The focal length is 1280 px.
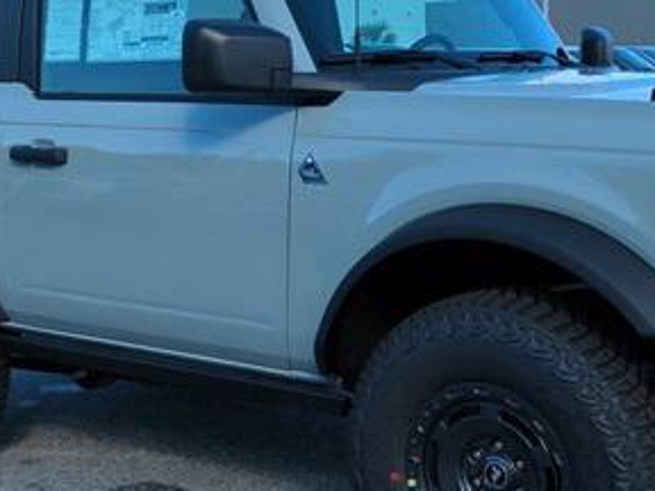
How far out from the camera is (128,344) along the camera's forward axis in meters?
4.21

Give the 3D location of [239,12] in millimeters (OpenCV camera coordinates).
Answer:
(-258, -690, 3831)

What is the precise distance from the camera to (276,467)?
477 centimetres

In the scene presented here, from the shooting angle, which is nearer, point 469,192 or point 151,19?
point 469,192

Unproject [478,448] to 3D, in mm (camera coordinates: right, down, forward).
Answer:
(390, 524, 3279)

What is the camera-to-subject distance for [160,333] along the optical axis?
160 inches

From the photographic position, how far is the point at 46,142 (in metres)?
4.24

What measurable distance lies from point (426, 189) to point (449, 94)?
27 centimetres

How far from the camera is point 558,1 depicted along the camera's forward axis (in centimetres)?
7071

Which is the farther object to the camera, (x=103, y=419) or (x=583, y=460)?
(x=103, y=419)

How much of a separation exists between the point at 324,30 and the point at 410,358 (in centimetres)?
108

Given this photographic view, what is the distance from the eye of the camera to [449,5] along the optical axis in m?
4.28

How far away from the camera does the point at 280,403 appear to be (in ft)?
12.6

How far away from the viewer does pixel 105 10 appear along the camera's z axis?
4233 mm

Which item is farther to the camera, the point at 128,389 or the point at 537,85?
the point at 128,389

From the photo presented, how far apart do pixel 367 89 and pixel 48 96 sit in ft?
4.32

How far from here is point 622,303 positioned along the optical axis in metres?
2.92

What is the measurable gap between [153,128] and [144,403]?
209 cm

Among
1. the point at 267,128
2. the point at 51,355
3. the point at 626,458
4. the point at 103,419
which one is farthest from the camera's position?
the point at 103,419

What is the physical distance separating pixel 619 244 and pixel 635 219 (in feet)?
0.25

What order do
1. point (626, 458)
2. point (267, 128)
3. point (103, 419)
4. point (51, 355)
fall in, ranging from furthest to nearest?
point (103, 419)
point (51, 355)
point (267, 128)
point (626, 458)

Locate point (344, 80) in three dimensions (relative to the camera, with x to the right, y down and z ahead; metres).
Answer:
(0.05, -0.46, 3.56)

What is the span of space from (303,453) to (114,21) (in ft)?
5.87
